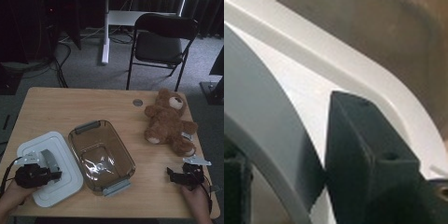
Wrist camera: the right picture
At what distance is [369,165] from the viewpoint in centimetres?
8.0

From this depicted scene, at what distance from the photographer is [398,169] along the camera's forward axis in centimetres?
8.0

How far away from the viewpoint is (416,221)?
75 mm

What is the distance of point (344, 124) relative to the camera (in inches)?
3.70

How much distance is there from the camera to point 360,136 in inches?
3.42

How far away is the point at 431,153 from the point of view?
0.172 metres

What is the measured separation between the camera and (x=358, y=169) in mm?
85

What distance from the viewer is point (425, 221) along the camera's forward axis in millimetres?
72

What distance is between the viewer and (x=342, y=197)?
0.094 m
